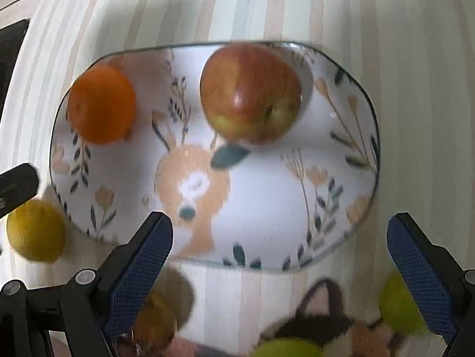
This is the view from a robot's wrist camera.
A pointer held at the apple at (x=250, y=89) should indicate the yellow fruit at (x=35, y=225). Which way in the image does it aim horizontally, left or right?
Left
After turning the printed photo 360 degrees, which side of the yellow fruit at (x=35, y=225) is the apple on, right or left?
Right
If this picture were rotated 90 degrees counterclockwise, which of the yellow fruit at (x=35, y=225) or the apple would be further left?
The apple
